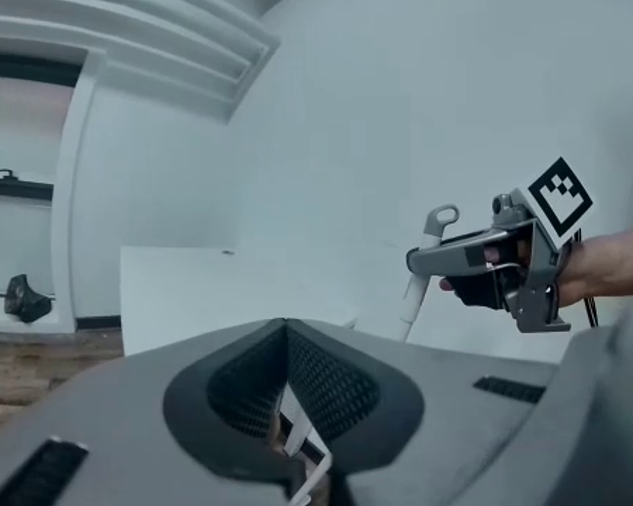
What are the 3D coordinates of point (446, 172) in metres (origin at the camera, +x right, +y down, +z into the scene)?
(0.346, -0.198, 0.497)

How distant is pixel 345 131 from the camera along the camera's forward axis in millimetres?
684

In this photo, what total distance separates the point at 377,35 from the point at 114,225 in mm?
1707

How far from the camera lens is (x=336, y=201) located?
0.726 metres

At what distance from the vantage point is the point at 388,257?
61.9 centimetres

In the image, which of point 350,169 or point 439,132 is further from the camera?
point 350,169

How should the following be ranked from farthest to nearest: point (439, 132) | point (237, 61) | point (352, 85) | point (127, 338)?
point (237, 61) > point (352, 85) > point (439, 132) > point (127, 338)

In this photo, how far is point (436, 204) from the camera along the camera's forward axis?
1.711ft

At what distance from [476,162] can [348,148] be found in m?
0.402

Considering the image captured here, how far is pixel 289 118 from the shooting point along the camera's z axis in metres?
0.870

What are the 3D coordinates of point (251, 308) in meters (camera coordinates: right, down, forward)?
(-0.186, 0.166, 0.602)

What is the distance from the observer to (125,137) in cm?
85.1

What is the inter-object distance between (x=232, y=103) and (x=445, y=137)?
1455 millimetres

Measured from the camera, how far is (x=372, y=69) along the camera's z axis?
585 mm

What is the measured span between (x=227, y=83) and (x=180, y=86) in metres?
0.364

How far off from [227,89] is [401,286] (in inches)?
66.52

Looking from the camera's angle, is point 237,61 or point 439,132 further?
point 237,61

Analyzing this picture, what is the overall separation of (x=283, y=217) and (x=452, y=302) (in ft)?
2.268

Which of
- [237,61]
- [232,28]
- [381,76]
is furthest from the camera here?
[237,61]

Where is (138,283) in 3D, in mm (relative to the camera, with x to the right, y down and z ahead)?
(-530, 113, 520)

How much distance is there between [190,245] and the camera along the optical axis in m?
1.404

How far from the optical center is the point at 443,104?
469mm

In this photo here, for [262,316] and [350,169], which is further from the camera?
[350,169]
